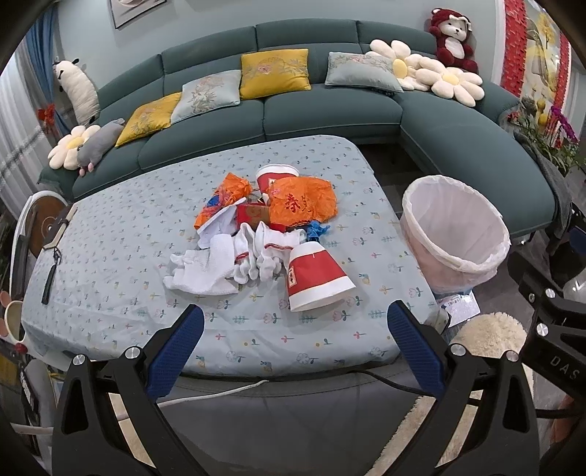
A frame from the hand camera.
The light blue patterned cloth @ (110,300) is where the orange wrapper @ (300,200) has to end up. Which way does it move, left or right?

Left.

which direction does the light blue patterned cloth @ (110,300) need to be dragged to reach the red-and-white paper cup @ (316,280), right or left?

Right.

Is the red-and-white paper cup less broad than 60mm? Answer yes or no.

No.

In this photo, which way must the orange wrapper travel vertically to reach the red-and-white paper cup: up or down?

Down.

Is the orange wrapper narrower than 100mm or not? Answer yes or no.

Yes.

